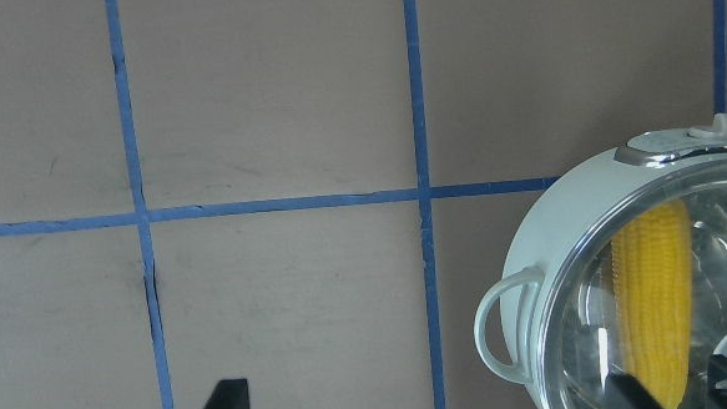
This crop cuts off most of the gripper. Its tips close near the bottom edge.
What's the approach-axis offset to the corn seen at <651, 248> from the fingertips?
Approximately 8.7 in.

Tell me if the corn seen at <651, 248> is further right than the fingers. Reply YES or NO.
YES

